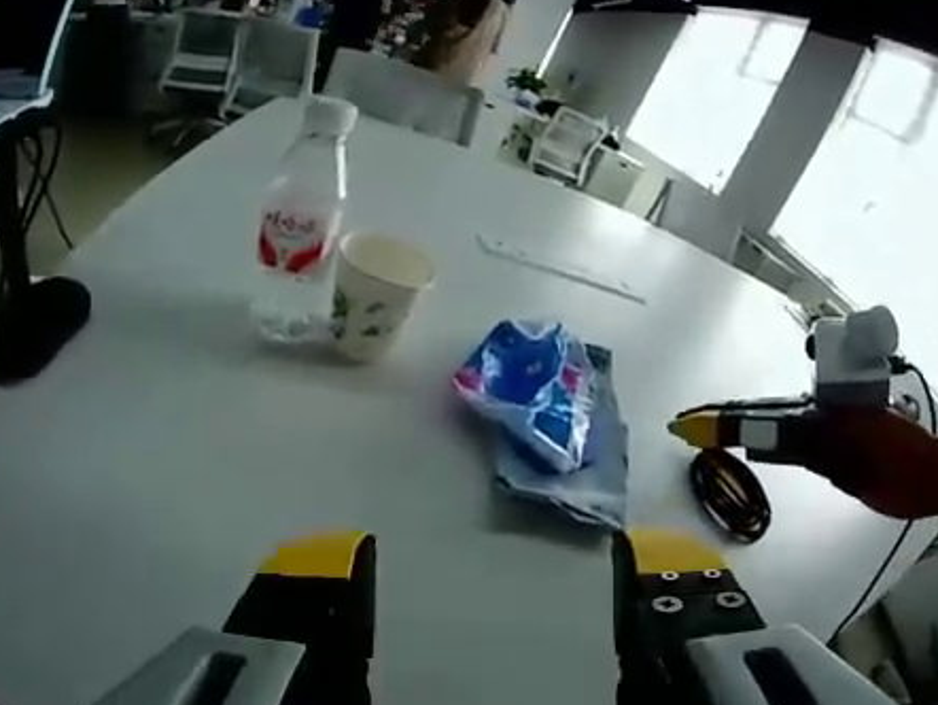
[INFO] the paper cup located at (376, 294) maximum length: 9 centimetres
[INFO] the paper cup located at (376, 294) observed depth: 28 centimetres
